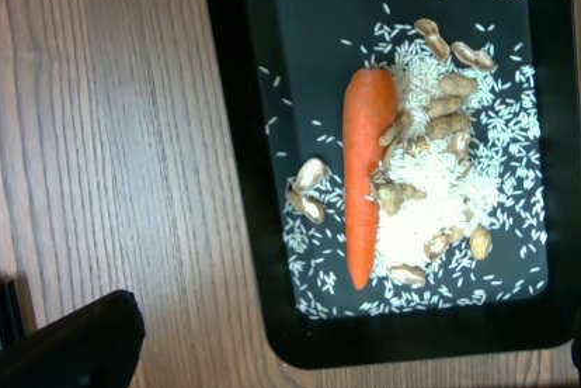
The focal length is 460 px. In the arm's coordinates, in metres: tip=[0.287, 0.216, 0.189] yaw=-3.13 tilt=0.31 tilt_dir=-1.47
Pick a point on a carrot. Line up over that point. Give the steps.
Carrot: at (366, 176)
Going straight down, the gripper lands at: (366, 173)
Offset right in the image ≈ 0.001 m
Offset up in the image ≈ -0.002 m
Image right, in the arm's axes = (cos(yaw), sin(yaw)) = (cos(-3.13), sin(-3.13)) = (-1.000, -0.012)
Image up, in the arm's axes = (-sin(yaw), cos(yaw)) = (0.012, -1.000)
Move = offset right × image right + offset up × image up = 0.001 × (-1.000, -0.012) + (-0.002) × (0.012, -1.000) = (-0.001, 0.002) m
Target = tip + move = (0.287, 0.216) + (-0.001, 0.002) = (0.286, 0.218) m
Distance to move = √((-0.001)² + 0.002²) = 0.002 m
Lined up to begin with (within 0.02 m)? 0.002 < 0.02, so yes
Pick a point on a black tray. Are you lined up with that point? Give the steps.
Black tray: at (243, 113)
Going straight down, the gripper lands at: (366, 173)
Offset right in the image ≈ -0.077 m
Offset up in the image ≈ 0.032 m
Image right, in the arm's axes = (cos(yaw), sin(yaw)) = (cos(-3.13), sin(-3.13)) = (-1.000, -0.012)
Image up, in the arm's axes = (-sin(yaw), cos(yaw)) = (0.012, -1.000)
Move = offset right × image right + offset up × image up = -0.077 × (-1.000, -0.012) + 0.032 × (0.012, -1.000) = (0.077, -0.031) m
Target = tip + move = (0.287, 0.216) + (0.077, -0.031) = (0.364, 0.185) m
Distance to move = √(0.077² + (-0.031)²) = 0.083 m
Lined up (within 0.02 m)? 0.083 ≥ 0.02, so no
